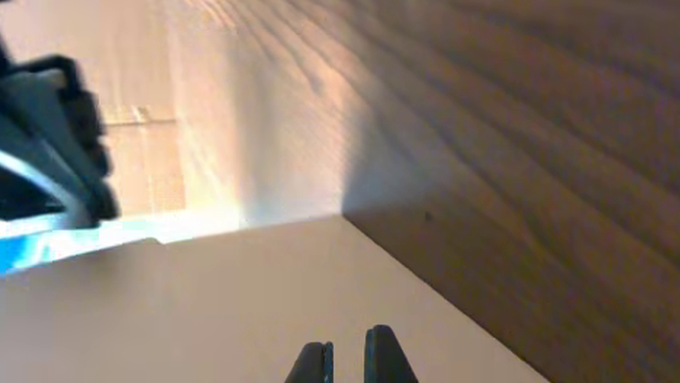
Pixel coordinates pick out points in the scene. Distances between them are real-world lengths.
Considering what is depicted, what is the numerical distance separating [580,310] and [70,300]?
19.3 centimetres

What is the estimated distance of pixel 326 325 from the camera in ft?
0.60

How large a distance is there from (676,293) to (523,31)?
0.08 m

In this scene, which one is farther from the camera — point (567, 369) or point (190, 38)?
point (190, 38)

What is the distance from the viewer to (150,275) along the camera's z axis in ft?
0.70

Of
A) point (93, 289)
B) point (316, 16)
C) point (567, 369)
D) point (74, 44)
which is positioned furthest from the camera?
point (74, 44)

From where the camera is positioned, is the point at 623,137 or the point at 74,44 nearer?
the point at 623,137

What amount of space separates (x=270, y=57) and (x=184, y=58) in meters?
0.42

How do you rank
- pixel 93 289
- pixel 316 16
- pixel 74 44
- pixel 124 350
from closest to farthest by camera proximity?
pixel 124 350
pixel 93 289
pixel 316 16
pixel 74 44

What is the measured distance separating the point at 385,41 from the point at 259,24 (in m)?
0.18

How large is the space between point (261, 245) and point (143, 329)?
0.08 m

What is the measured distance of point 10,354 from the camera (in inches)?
6.54

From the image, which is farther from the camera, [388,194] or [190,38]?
[190,38]

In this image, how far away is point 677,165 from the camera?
0.10 metres

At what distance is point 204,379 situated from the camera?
0.15 meters

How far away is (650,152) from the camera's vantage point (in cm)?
10.8

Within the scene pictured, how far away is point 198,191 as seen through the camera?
77.7 cm

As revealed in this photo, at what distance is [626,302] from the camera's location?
0.12 metres

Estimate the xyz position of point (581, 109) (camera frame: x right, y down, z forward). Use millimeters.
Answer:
(62, -21, 122)

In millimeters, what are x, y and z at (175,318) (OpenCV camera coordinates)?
(-66, 51, 186)

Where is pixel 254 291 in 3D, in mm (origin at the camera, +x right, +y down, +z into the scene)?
(-37, 44, 204)

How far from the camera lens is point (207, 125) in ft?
2.03

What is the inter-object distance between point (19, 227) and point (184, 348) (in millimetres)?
106
